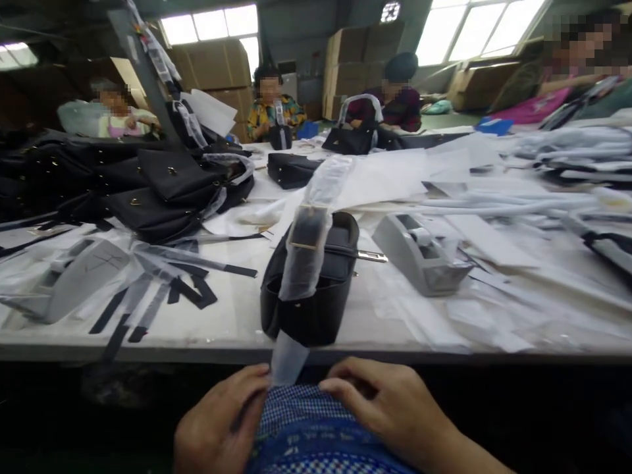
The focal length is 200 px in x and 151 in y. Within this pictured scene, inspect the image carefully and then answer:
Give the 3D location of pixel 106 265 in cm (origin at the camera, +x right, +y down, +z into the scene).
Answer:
(-47.4, 8.6, 37.8)

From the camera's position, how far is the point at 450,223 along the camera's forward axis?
2.008 feet

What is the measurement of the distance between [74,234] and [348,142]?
1259mm

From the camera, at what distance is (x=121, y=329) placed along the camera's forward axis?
29.9 centimetres

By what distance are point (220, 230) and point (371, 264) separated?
404 mm

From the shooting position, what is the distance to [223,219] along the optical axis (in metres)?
0.570

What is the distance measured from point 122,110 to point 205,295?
1.814 meters

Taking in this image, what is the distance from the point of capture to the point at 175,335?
30.5cm

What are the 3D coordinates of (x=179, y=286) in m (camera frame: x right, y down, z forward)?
(-0.289, 0.140, 0.385)

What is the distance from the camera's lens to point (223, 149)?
971 mm

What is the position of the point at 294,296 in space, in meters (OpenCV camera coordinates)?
(-0.022, 0.080, 0.207)

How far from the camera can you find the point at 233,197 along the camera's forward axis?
613 millimetres

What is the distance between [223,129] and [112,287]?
753mm

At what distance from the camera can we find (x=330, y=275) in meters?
0.281

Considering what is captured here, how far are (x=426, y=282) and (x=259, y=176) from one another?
0.742 metres

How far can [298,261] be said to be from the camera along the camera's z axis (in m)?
0.187

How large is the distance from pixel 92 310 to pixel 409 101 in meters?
2.029

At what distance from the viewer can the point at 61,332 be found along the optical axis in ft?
0.934
